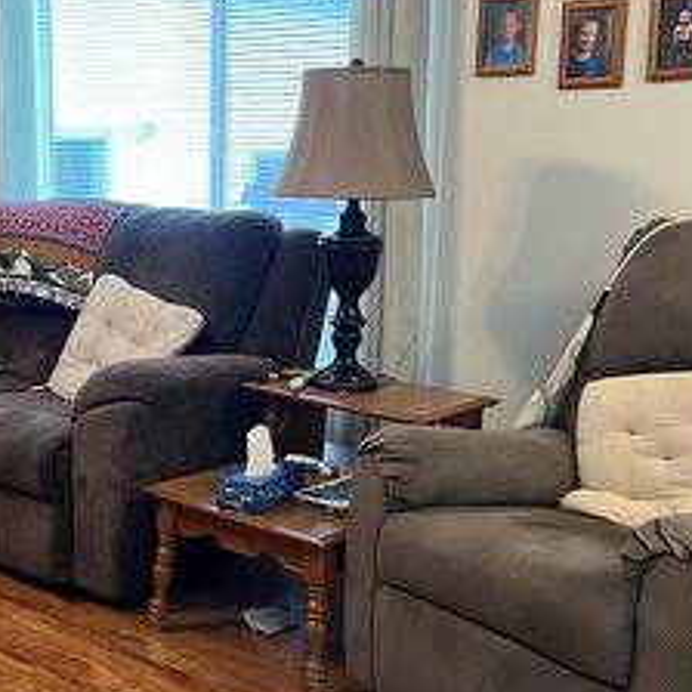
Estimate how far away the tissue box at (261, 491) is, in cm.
262.5
